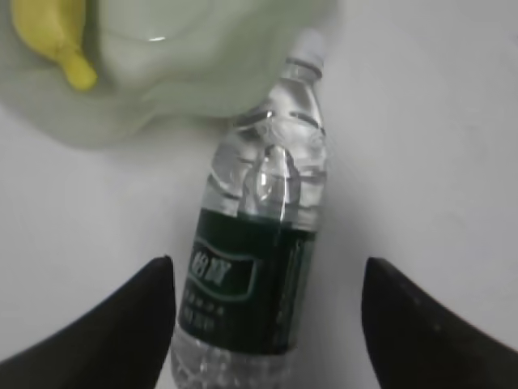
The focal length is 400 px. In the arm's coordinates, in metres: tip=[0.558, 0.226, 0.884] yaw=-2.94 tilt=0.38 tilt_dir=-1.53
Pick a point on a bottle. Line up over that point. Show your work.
Bottle: at (235, 339)
Going straight down, the gripper lands at: (258, 263)
Offset right in the image ~ -0.010 m
Offset up in the image ~ -0.032 m
Image right, in the arm's axes = (cos(yaw), sin(yaw)) = (cos(-2.94), sin(-2.94)) = (-0.980, -0.200)
Image up, in the arm's axes = (-sin(yaw), cos(yaw)) = (0.200, -0.980)
Move = offset right * image right + offset up * image up = -0.010 * (-0.980, -0.200) + (-0.032) * (0.200, -0.980) = (0.003, 0.033) m
Goal = tip + move = (0.558, 0.226) + (0.003, 0.033) = (0.561, 0.259) m
Length of the move = sqrt(0.003**2 + 0.033**2) = 0.033 m
Lined up to begin with (within 0.02 m)? 0.033 >= 0.02, so no
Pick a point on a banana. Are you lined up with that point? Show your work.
Banana: at (49, 26)
Going straight down, the gripper lands at: (258, 263)
Offset right in the image ~ -0.098 m
Offset up in the image ~ 0.107 m
Image right, in the arm's axes = (cos(yaw), sin(yaw)) = (cos(-2.94), sin(-2.94)) = (-0.980, -0.200)
Image up, in the arm's axes = (-sin(yaw), cos(yaw)) = (0.200, -0.980)
Move = offset right * image right + offset up * image up = -0.098 * (-0.980, -0.200) + 0.107 * (0.200, -0.980) = (0.117, -0.085) m
Goal = tip + move = (0.558, 0.226) + (0.117, -0.085) = (0.675, 0.141) m
Length of the move = sqrt(0.117**2 + (-0.085)**2) = 0.145 m
Lined up (within 0.02 m)? 0.145 >= 0.02, so no
